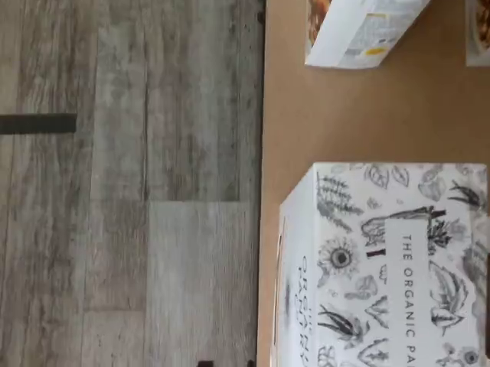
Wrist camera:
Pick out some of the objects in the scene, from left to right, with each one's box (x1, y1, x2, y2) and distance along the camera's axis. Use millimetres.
- white food box: [270, 163, 488, 367], 162 mm
- white food box: [305, 0, 430, 69], 302 mm

